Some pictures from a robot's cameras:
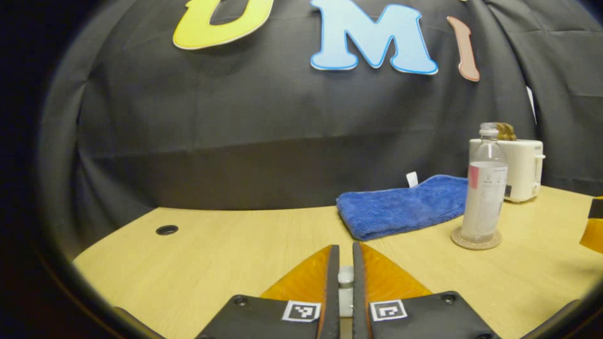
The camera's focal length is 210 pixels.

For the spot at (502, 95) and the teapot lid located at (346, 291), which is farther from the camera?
the spot at (502, 95)
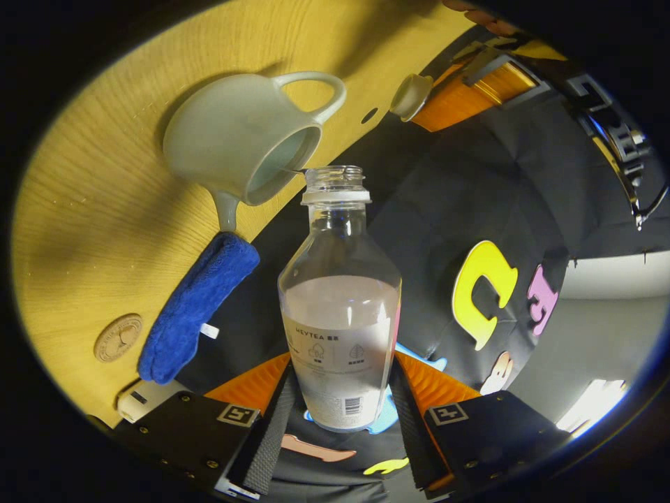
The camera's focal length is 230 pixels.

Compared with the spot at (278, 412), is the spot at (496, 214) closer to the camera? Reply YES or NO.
NO
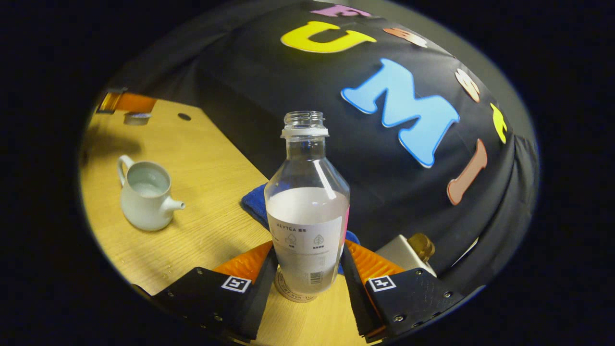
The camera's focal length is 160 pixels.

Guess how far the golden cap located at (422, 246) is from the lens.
25.4cm
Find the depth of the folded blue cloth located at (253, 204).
28.1cm
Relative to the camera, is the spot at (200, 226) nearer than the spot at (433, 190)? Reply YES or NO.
YES
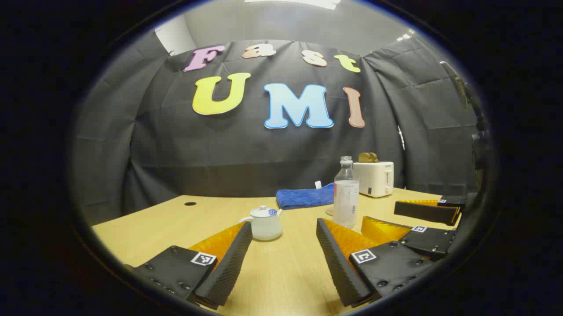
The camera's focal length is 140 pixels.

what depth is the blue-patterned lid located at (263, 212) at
29.4cm
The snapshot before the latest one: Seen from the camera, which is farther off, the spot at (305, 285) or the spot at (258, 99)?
the spot at (258, 99)
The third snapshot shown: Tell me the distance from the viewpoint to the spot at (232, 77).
38.7cm
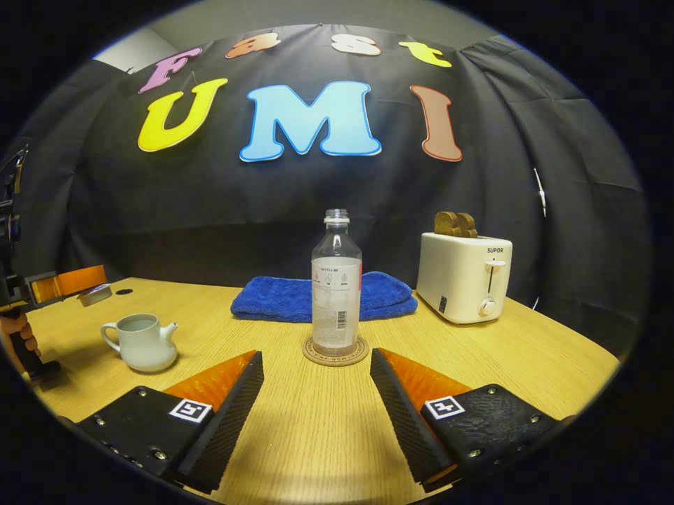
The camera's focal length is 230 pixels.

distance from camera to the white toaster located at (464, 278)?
31.7cm
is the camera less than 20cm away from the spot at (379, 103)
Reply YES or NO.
NO
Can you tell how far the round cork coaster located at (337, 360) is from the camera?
24.8cm
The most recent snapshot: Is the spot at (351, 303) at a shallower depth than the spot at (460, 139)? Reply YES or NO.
YES
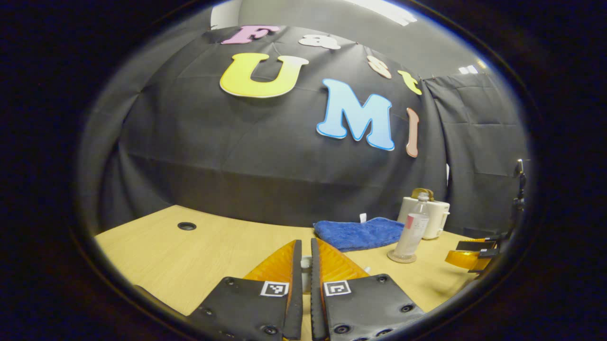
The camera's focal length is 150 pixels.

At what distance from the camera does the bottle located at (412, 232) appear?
27.5cm
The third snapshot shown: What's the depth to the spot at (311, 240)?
8.5cm
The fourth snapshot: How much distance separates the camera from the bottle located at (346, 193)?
29.0cm
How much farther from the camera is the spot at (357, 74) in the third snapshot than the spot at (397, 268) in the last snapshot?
9.9cm
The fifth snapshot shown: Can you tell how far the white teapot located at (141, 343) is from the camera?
15.3cm
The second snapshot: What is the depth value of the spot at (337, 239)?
9.6cm
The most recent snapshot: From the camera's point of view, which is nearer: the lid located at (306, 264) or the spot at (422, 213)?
the lid located at (306, 264)
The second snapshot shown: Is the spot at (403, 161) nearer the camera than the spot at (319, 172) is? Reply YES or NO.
NO
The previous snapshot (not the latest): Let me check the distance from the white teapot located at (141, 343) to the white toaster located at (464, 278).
45.5cm
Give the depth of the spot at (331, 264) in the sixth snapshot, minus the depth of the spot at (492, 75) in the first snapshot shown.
-34.4cm
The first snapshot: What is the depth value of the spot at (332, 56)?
44.7cm
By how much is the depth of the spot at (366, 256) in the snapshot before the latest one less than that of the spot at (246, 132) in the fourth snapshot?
14.2cm
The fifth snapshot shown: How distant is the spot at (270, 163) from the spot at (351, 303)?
42.5cm
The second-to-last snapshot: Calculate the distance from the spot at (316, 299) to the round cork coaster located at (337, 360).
9.5cm
